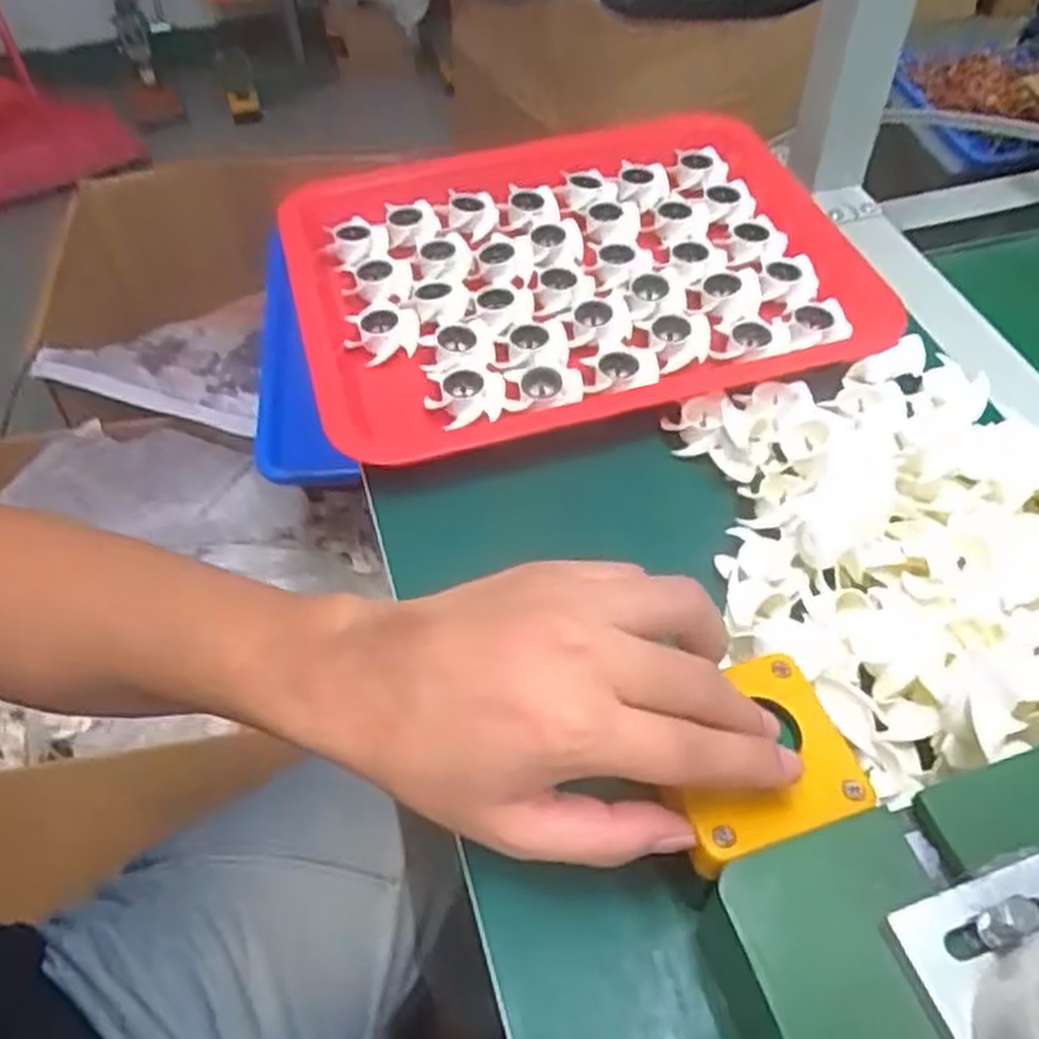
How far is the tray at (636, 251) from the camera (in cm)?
56.1
